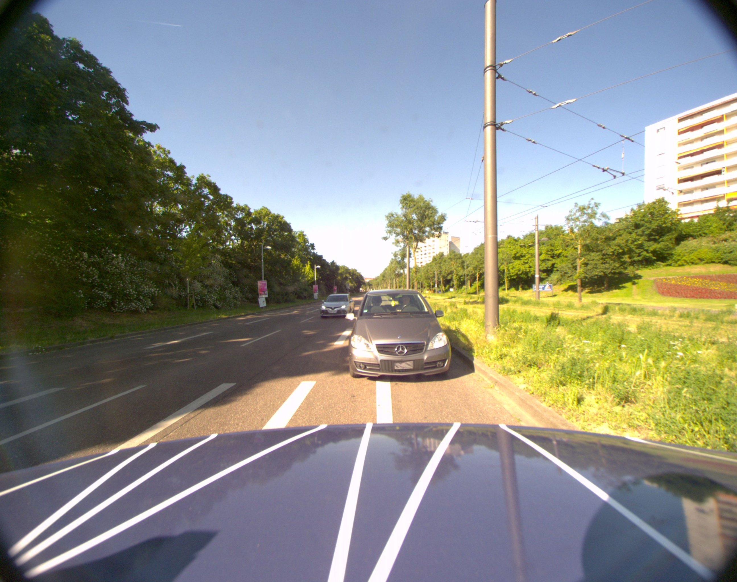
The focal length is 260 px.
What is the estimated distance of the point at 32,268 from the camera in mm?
11825

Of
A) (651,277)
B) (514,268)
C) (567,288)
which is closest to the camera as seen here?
(651,277)

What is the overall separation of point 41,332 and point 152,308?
20.0ft

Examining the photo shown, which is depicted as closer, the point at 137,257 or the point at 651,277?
the point at 137,257

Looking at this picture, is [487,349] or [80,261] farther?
[80,261]

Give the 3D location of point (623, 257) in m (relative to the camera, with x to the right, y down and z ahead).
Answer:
(38.72, -5.59, 39.44)

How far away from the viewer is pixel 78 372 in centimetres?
612

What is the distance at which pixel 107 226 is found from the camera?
10397 mm

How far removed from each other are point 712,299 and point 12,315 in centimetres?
4987

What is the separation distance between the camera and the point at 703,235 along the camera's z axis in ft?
117

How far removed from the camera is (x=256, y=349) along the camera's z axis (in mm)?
7862

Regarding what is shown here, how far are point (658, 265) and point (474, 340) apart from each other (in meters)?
47.5

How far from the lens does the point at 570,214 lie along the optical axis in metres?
20.5

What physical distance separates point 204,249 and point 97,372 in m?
15.5

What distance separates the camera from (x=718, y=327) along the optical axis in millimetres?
10211

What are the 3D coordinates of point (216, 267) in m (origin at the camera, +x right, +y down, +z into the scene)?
(-14.25, -2.41, 24.01)

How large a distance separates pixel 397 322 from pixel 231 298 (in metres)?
21.3

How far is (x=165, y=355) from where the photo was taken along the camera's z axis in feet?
25.0

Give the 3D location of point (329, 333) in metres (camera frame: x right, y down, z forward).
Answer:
(-1.66, 1.63, 10.64)

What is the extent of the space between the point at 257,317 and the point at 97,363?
482 inches

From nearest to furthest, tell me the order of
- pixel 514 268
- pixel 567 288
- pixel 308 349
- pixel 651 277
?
pixel 308 349 → pixel 651 277 → pixel 567 288 → pixel 514 268

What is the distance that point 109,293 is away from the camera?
1408cm

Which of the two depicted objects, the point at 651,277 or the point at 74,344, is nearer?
the point at 74,344
